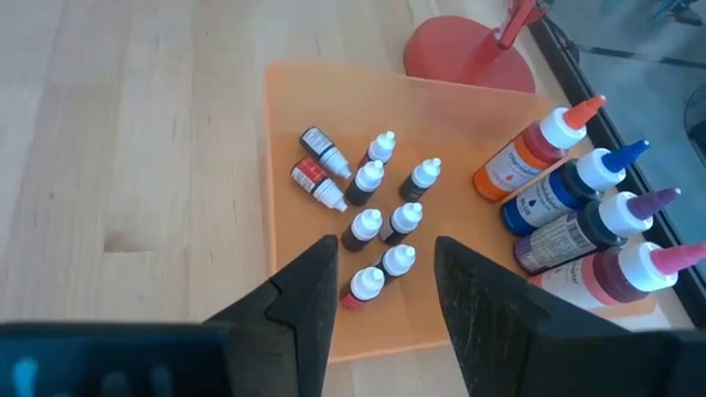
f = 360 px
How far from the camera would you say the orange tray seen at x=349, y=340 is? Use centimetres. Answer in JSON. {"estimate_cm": 22.9}
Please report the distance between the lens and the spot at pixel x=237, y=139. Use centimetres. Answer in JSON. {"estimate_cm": 27.6}
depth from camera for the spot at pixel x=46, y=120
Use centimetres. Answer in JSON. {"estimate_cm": 23.6}
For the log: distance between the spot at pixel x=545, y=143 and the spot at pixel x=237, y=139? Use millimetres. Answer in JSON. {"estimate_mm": 236}
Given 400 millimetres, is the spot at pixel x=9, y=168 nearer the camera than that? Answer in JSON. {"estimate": true}
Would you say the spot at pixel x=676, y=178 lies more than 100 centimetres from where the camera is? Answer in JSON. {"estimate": true}
